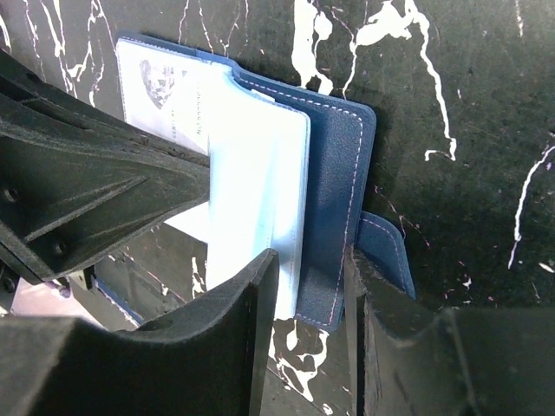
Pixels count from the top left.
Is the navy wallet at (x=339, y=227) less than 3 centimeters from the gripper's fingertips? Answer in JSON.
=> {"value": true}
